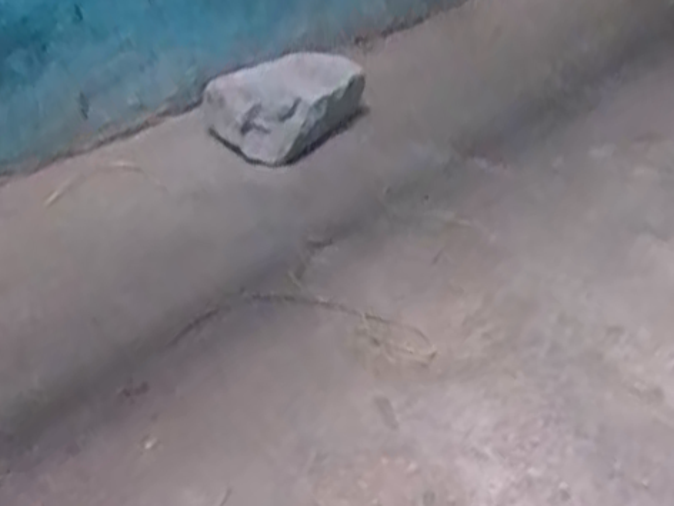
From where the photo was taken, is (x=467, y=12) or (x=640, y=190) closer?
(x=640, y=190)

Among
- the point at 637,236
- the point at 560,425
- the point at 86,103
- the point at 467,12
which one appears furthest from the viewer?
the point at 467,12

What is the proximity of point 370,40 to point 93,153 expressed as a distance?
1.635 feet

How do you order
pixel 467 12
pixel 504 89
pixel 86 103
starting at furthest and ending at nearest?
1. pixel 467 12
2. pixel 504 89
3. pixel 86 103

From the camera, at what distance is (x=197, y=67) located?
50.03 inches

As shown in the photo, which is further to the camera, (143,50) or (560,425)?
(143,50)

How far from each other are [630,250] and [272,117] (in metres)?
0.45

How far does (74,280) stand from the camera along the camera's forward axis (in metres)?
0.98

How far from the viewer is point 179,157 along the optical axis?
1174mm

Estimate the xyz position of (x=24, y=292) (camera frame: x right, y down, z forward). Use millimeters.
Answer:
(-314, 40, 957)

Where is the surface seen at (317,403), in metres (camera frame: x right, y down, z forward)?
(-0.017, 0.134, 0.849)

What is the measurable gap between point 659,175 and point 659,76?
0.793 ft

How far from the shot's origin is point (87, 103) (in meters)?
1.20

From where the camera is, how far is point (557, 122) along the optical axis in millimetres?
1291

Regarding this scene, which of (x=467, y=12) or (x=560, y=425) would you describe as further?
(x=467, y=12)

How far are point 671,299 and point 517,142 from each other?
1.113 feet

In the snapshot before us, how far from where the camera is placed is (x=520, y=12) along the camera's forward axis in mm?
1533

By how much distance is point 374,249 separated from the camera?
3.420 feet

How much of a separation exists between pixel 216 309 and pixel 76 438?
199 millimetres

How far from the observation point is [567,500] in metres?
0.76

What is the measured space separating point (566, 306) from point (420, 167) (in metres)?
0.28

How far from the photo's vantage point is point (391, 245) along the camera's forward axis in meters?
1.05

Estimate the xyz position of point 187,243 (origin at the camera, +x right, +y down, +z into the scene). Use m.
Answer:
(-0.161, -0.010, 1.028)
